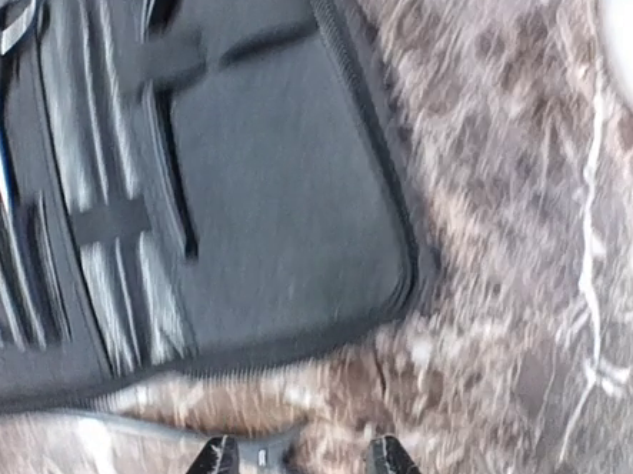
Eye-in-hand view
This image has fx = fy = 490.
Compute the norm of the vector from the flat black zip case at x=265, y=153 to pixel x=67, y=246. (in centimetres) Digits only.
8.1

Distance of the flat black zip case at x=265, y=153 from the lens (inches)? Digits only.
6.8

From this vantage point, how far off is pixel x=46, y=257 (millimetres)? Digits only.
162

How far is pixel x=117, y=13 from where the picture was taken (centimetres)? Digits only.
16.7

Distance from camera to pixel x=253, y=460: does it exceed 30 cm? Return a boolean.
False

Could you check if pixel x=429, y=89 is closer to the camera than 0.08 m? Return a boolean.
False

